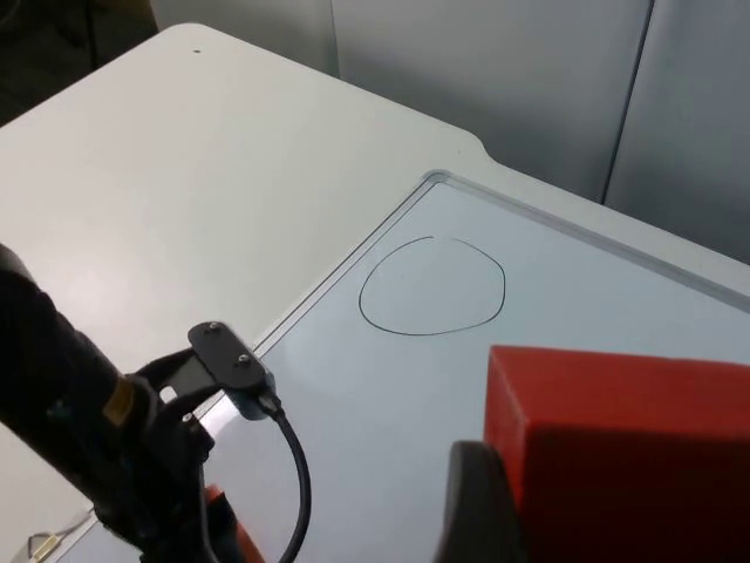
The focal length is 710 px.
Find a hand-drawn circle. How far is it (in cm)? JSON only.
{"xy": [436, 286], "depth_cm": 65.9}
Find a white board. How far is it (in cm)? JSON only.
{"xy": [466, 269], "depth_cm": 67.1}
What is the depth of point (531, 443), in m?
0.09
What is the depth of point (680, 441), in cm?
8.9
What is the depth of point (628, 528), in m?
0.09
